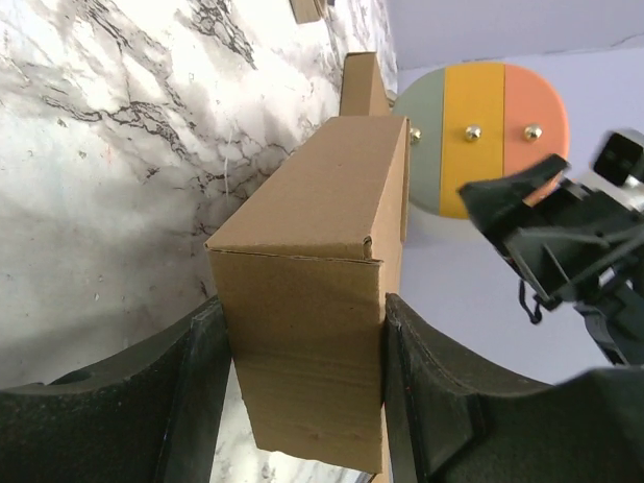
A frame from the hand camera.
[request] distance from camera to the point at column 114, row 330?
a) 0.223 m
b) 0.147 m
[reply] b)
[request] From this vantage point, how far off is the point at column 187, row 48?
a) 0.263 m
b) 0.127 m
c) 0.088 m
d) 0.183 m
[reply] d)
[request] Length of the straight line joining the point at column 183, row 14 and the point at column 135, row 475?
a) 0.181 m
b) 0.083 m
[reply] a)
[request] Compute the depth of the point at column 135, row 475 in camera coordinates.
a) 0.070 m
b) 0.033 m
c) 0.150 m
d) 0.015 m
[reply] a)
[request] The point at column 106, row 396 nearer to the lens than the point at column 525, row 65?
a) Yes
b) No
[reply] a)
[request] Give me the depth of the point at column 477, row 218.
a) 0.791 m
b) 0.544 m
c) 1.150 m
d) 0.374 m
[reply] d)
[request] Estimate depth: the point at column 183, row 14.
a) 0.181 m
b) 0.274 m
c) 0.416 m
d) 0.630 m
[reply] a)
